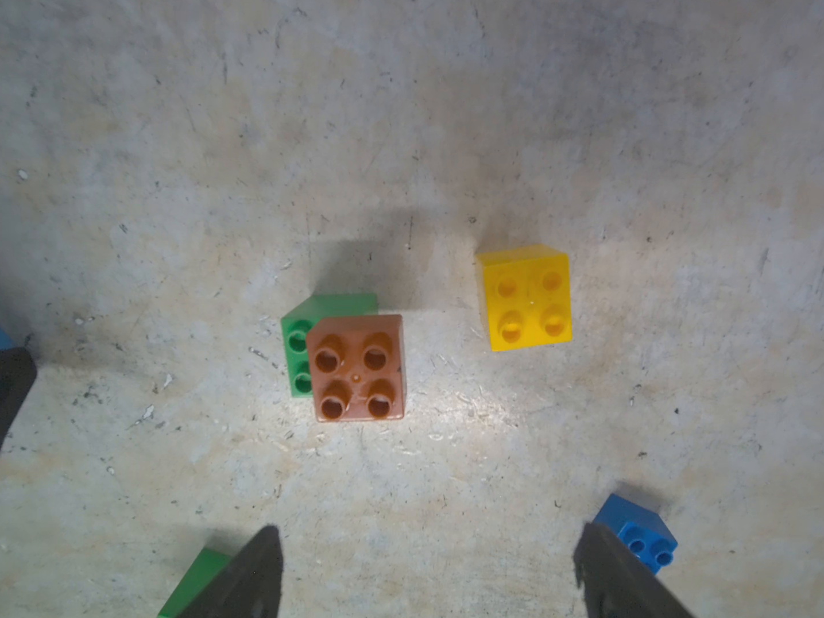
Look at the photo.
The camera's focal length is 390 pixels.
Prompt: To shift the view from the square brick at (358,368) toward the yellow brick at (526,298), should the camera pan right or left?
Response: Right.

Prompt: If the dark blue brick at (638,533) were moved farther out on its current side of the gripper, which way would it go in the image, left or right?
Response: Right.

Prompt: Suppose the dark blue brick at (638,533) is slid to the right in the camera's view while the gripper stays still. Relative to the gripper, is the dark blue brick at (638,533) moving away from it or toward it?
Response: Away from it.

Prompt: If a detector's box for the square brick at (358,368) landed squarely on the yellow brick at (526,298), is the box displaced to the left or right of where it belongs?
Response: Right.

